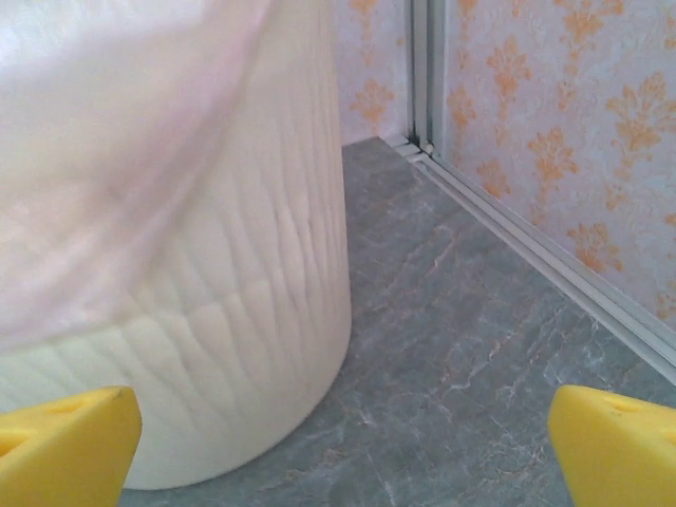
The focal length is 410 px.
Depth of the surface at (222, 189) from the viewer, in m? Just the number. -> 0.121
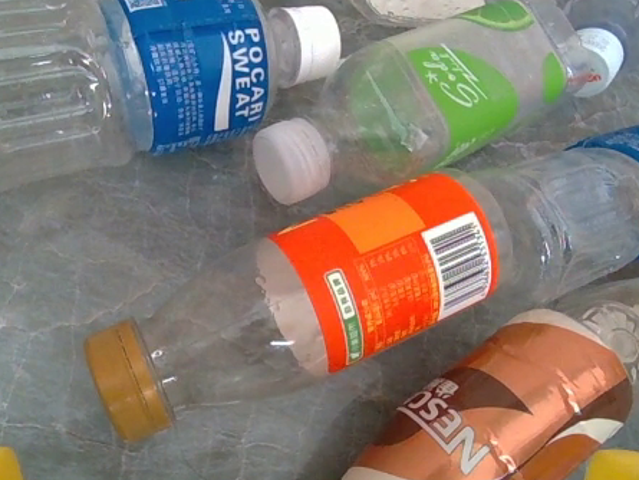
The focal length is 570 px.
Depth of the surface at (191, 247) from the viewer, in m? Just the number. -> 0.236
